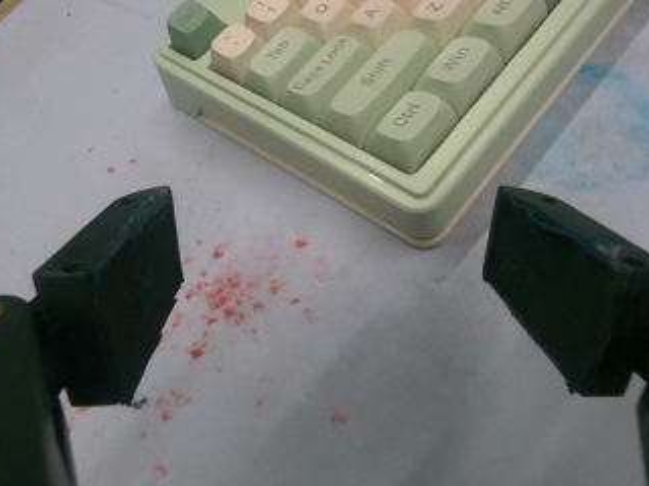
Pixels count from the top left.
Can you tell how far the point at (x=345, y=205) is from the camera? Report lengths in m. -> Somewhere near 0.151 metres.
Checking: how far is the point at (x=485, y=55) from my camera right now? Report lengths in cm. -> Around 12.7 centimetres.
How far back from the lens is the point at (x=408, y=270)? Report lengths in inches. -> About 5.3 inches.
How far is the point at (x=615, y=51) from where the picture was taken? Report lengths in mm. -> About 148 millimetres.
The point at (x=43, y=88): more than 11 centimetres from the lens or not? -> Yes
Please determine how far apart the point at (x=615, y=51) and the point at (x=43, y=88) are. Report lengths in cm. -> 28.8 centimetres or so.
